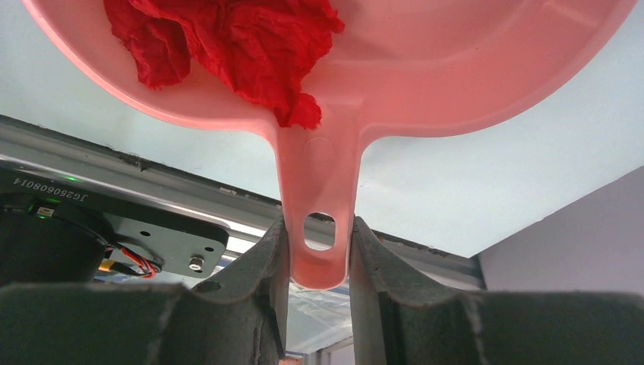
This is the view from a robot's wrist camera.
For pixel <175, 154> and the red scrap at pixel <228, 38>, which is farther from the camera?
pixel <175, 154>

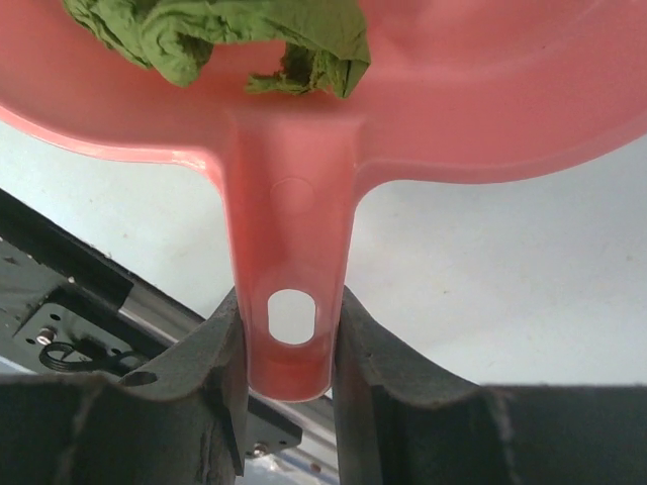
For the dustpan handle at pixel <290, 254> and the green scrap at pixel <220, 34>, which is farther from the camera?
the dustpan handle

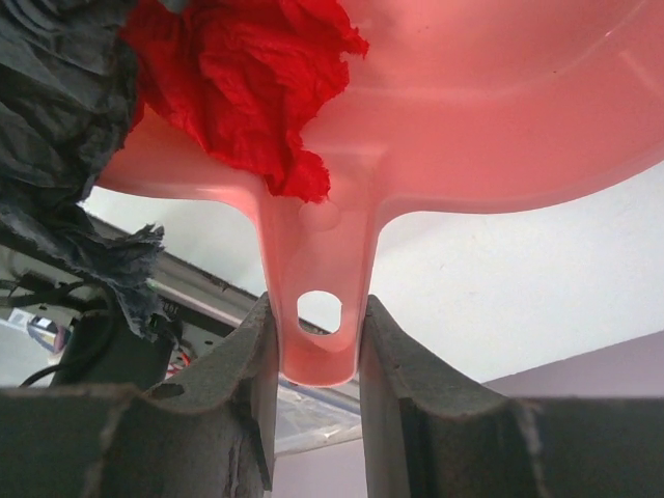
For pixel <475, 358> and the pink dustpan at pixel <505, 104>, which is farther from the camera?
pixel <475, 358>

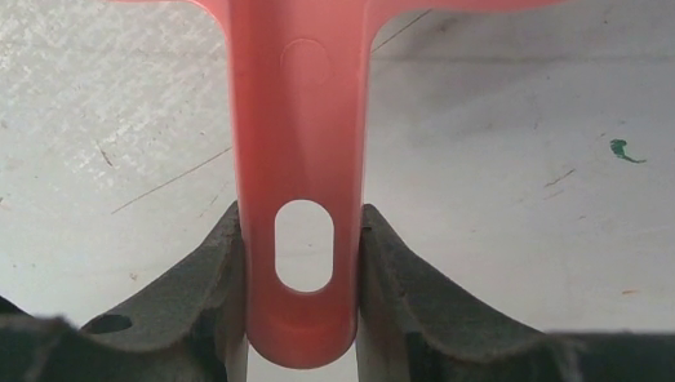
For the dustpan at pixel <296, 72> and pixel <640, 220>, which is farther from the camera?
pixel <640, 220>

